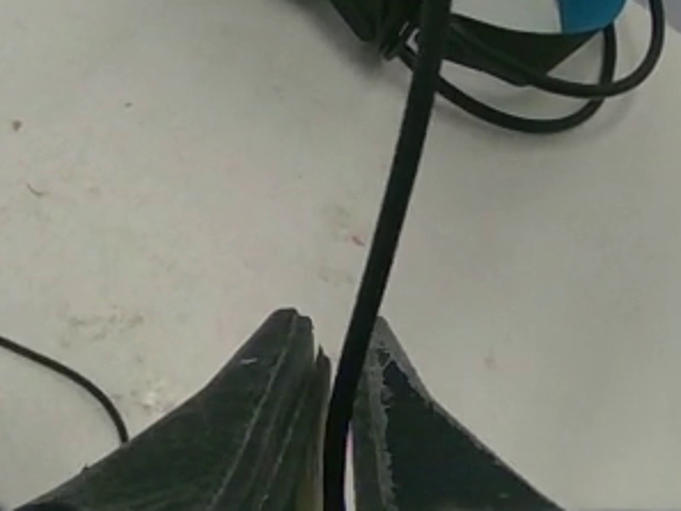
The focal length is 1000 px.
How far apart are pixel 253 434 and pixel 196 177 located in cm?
28.1

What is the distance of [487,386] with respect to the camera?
0.363 meters

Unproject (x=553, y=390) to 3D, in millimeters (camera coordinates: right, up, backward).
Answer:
(80, -50, -373)

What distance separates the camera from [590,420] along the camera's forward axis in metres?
0.370

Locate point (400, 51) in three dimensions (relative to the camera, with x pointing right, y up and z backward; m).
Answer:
(0.025, 0.085, -0.410)

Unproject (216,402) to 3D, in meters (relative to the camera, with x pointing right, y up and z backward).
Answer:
(-0.013, -0.015, -0.106)

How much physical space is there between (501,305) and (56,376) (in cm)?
17.0

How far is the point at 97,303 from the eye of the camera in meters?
0.327

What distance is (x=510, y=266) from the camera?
39.9cm

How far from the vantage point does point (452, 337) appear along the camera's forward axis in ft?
1.213

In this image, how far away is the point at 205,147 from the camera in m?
0.379

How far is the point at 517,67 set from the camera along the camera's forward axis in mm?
414

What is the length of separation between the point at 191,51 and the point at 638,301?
0.695ft

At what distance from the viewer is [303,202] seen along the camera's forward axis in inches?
14.96

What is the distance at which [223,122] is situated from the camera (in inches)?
15.29
